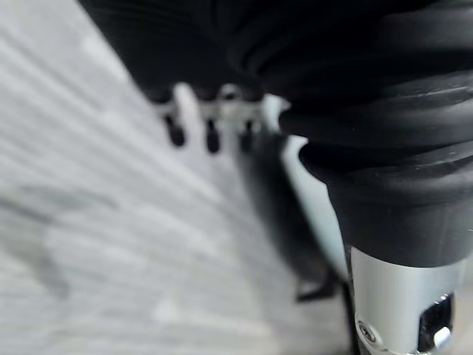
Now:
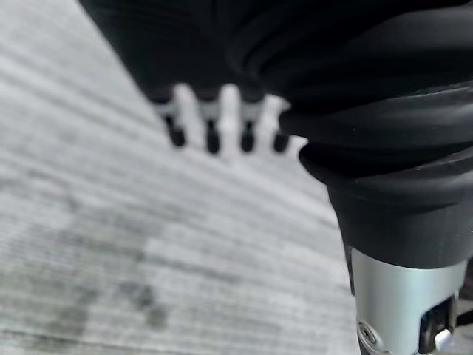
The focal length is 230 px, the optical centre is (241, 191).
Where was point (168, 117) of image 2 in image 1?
on the gripper
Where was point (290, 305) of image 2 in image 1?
[124, 260]
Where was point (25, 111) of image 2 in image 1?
out of view
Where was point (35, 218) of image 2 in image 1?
out of view
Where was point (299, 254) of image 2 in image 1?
[157, 217]
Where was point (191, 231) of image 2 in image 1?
[14, 164]
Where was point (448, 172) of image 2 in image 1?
on the gripper
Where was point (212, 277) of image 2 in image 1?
[27, 217]
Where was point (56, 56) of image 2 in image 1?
out of view
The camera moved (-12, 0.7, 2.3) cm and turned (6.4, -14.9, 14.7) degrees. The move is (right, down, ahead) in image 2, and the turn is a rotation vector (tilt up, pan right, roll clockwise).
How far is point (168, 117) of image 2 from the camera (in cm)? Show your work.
Same point in image 1: it moves with the camera, so can't triangulate
Estimated depth ≈ 14.3 cm
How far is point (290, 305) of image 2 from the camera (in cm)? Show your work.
Same point in image 1: (124, 260)
Lens distortion: small
With the camera's turn undone = (124, 260) rotated by (-6.4, 14.9, -14.7) degrees = (211, 301)
Disparity in x = 211 - 290 = -79 px
Pixels from centre = 211 - 241 = -30 px
Depth = (focal length × move right - pixels from centre × move ahead) / disparity = (230 × (-12) - (-30) × 2.3) / (-79) = (-2760 - (-69)) / (-79) = -2691 / (-79) = 34.1 cm
